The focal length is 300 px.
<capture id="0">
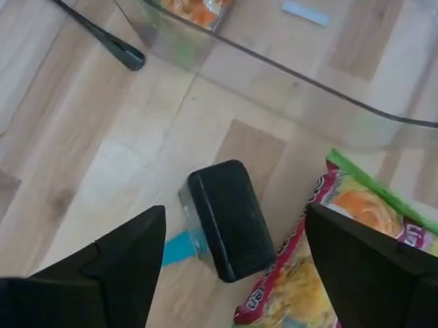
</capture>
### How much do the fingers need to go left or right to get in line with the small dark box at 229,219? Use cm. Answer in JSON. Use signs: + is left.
{"left_cm": 0.2}

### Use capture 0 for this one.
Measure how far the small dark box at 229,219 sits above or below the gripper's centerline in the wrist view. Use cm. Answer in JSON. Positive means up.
{"up_cm": -2.0}

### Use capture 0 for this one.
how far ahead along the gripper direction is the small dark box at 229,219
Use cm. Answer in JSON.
{"value_cm": 3.3}

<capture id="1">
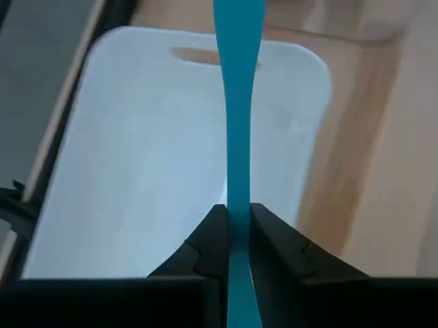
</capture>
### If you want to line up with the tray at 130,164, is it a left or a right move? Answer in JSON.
{"value": "left"}

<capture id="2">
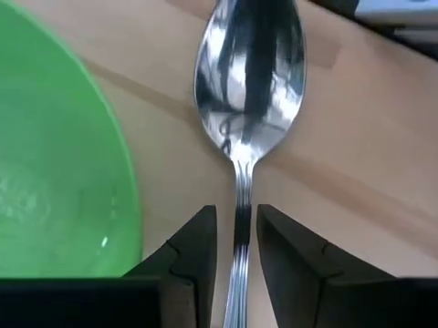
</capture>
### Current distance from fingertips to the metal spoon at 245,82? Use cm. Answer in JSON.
{"value_cm": 4.9}

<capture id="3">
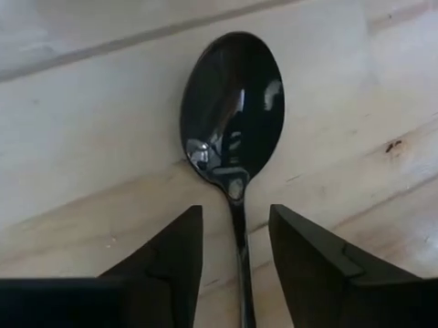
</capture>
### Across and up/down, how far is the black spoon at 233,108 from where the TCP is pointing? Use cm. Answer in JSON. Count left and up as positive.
{"left_cm": 0.4, "up_cm": 4.0}

